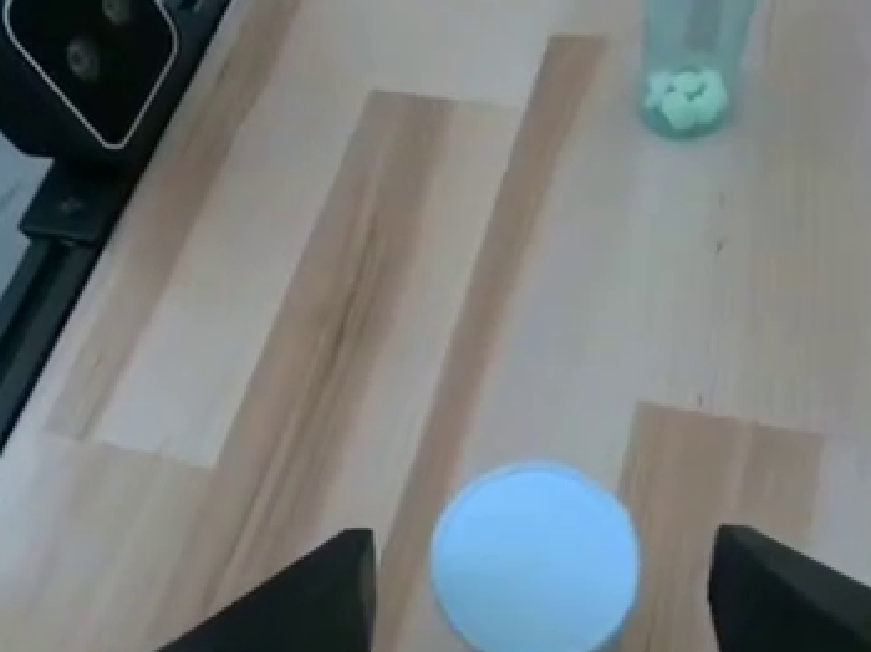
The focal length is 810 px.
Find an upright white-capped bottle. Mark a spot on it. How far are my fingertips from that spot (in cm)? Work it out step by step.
Where the fingertips would meet: at (548, 563), depth ≈ 10.9 cm
Upright white-capped bottle: at (533, 563), depth ≈ 10.0 cm
Forward = object depth − fingertip depth = 10.0 − 10.9 = -0.9 cm
Right of the fingertips ≈ -0.3 cm
Down from the fingertips ≈ -0.1 cm
Straight-line distance = √(forward² + right² + down²) = √((-0.9)² + (-0.3)² + (-0.1)²) = 1.0 cm
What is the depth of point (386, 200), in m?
0.202
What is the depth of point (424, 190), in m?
0.201
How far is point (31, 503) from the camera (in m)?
0.184
